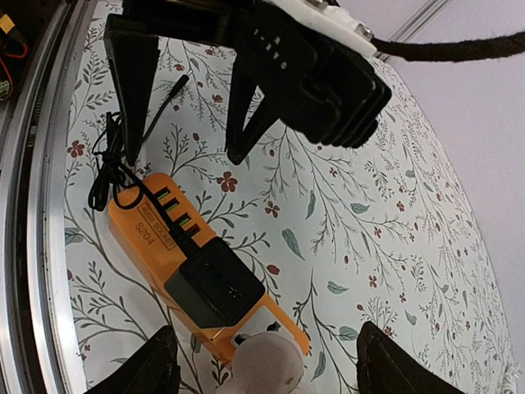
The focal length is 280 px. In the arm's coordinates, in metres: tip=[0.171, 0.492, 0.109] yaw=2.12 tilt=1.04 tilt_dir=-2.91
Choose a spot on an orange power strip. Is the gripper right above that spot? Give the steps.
Orange power strip: pixel (139, 230)
Where the gripper would land: (210, 340)
Gap right in the picture ≈ -0.048 m
Gap up in the picture ≈ 0.059 m
Picture right, in the arm's axes = (cos(yaw), sin(yaw)) = (cos(2.12), sin(2.12)) = (-0.522, 0.853)
Picture up, in the arm's axes = (-sin(yaw), cos(yaw)) = (-0.853, -0.522)
Move = gap right × picture right + gap up × picture up = -0.048 × (-0.522, 0.853) + 0.059 × (-0.853, -0.522) = (-0.025, -0.072) m
Goal = tip + move = (0.171, 0.492) + (-0.025, -0.072) = (0.146, 0.420) m
Length of the move = √((-0.025)² + (-0.072)²) = 0.076 m
Lined up (within 0.02 m)? 0.076 ≥ 0.02, so no
